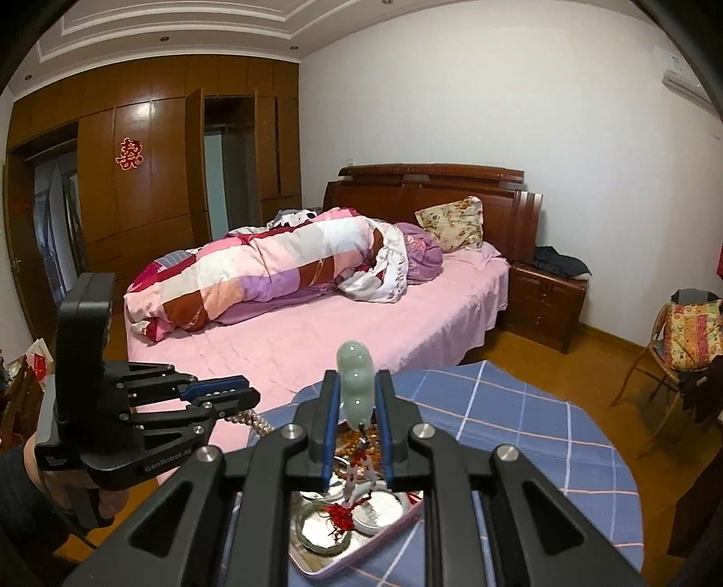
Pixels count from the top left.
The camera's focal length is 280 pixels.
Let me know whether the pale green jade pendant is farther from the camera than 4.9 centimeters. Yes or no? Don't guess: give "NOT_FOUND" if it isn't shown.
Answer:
yes
